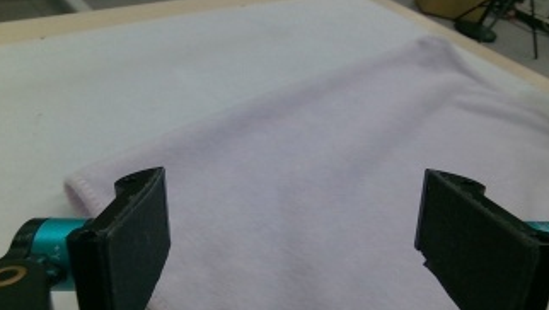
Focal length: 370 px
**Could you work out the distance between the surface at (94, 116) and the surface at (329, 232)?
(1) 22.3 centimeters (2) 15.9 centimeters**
2

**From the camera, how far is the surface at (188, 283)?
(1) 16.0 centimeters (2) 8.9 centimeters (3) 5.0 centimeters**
1

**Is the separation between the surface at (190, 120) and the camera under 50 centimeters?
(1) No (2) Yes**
2

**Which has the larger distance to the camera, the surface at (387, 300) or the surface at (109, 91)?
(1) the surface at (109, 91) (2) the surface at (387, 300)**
1

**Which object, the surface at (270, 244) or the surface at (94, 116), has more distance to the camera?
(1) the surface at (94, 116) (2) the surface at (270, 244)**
1

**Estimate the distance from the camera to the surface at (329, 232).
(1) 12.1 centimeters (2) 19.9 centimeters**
2

